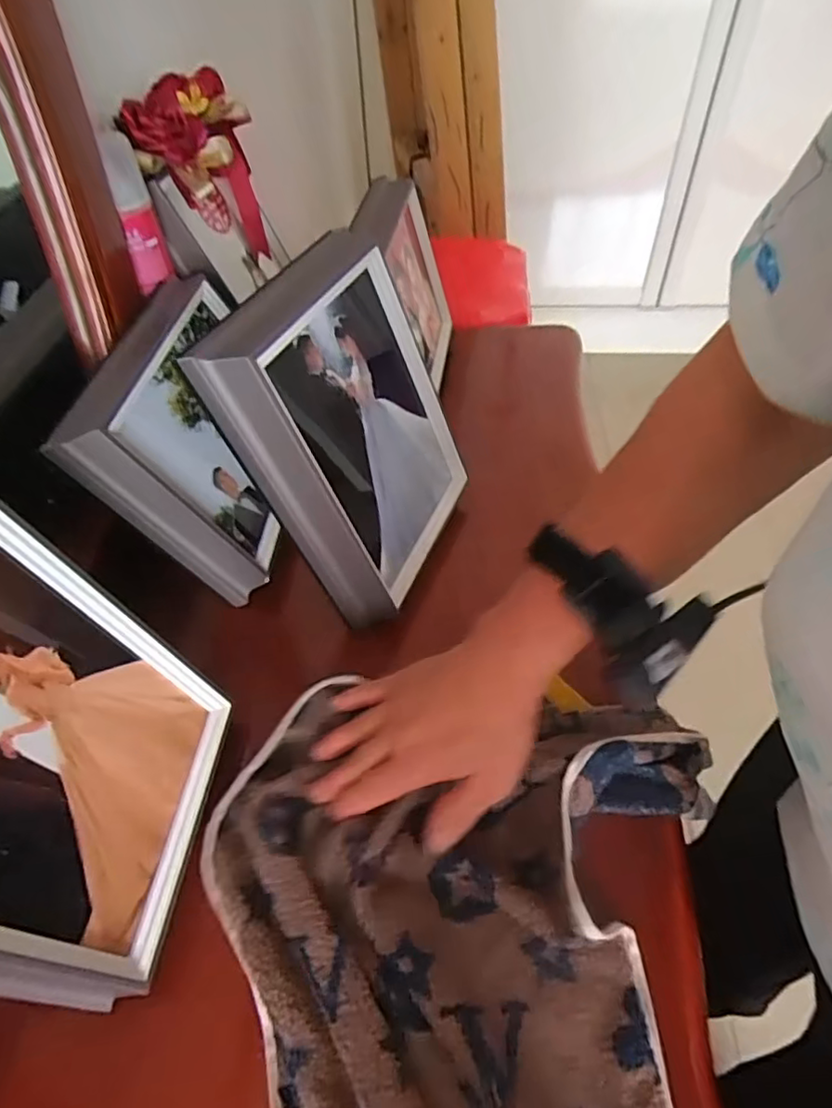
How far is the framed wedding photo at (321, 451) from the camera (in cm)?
43.6
